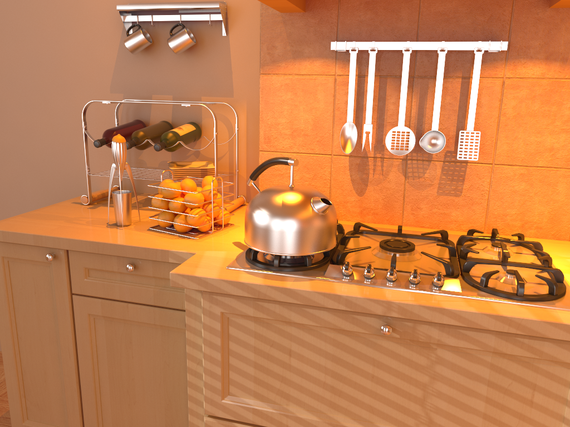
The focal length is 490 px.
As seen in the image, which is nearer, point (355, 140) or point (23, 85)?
point (355, 140)

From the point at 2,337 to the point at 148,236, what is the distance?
644 mm

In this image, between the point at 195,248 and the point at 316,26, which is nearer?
the point at 195,248

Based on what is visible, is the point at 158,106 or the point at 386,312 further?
the point at 158,106

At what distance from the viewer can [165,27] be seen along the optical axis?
1849mm

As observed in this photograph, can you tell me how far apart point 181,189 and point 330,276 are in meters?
0.57

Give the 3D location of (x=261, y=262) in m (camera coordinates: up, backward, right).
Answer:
(-0.12, -1.22, -0.06)

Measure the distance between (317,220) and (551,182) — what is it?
31.0 inches

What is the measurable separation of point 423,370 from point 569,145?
2.74ft

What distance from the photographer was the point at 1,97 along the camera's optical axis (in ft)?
6.95

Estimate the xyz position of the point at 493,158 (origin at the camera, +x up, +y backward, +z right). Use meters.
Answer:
(0.17, -1.51, 0.64)

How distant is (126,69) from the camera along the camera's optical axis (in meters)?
1.93

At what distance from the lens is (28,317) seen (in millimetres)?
1582

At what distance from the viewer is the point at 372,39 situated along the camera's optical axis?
152 cm

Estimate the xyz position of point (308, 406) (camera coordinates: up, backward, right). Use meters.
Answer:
(-0.47, -1.20, 0.06)

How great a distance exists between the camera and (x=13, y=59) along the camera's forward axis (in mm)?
2060

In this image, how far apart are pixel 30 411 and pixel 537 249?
168 centimetres

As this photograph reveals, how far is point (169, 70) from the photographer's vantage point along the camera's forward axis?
1.89m

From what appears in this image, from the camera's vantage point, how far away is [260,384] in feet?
4.02

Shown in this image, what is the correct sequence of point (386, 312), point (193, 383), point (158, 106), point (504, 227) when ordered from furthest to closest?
point (158, 106), point (504, 227), point (193, 383), point (386, 312)

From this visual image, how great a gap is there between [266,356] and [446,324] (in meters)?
0.43

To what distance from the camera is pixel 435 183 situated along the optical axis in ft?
5.16

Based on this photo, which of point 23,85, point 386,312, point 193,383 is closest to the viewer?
point 386,312
